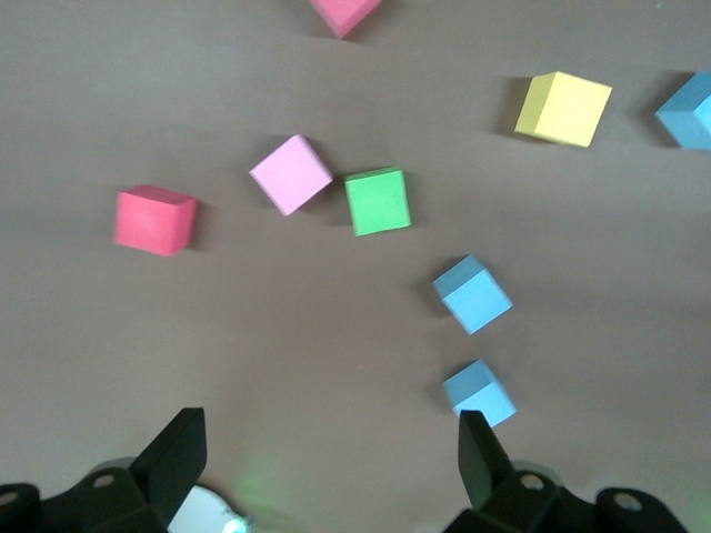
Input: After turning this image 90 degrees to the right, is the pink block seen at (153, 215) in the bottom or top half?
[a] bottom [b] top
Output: b
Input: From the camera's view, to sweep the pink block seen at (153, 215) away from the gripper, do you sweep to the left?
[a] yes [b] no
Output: a
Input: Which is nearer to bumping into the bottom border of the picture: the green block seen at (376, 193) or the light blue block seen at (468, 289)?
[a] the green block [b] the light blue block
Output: b
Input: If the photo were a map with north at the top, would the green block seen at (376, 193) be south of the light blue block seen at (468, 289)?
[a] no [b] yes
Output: a
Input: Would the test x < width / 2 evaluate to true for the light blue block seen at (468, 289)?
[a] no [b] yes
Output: a
